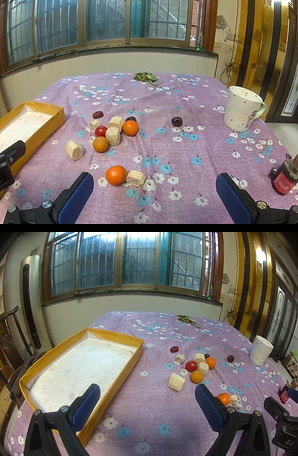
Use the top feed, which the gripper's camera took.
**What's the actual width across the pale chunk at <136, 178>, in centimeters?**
approx. 2.9 cm

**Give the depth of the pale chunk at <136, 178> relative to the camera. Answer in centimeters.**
approx. 21.1 cm

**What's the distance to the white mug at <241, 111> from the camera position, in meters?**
approx. 0.315 m

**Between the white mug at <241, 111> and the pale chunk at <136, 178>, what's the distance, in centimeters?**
approx. 29.3 cm

